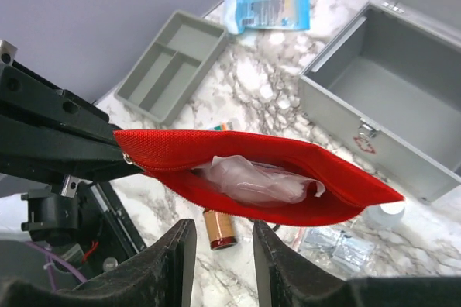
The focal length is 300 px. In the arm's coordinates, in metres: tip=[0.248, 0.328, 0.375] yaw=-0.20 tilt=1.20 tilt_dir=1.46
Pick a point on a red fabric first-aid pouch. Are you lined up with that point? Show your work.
Red fabric first-aid pouch: pixel (169, 155)
Going straight down, the gripper lands at: (285, 269)
Error right in the picture ≈ -0.034 m
Error up in the picture ≈ 0.045 m
Picture right, in the arm's axes = (cos(yaw), sin(yaw)) = (cos(-0.20), sin(-0.20)) = (0.980, -0.199)
Picture up, in the arm's axes = (-sin(yaw), cos(yaw)) = (0.199, 0.980)
Move = error right × picture right + error up × picture up = -0.034 × (0.980, -0.199) + 0.045 × (0.199, 0.980) = (-0.024, 0.051) m
Target = tip + move = (0.248, 0.328) + (-0.024, 0.051) = (0.224, 0.379) m
Length of the move = √((-0.024)² + 0.051²) = 0.056 m
Lined up (within 0.02 m)? 0.056 ≥ 0.02, so no
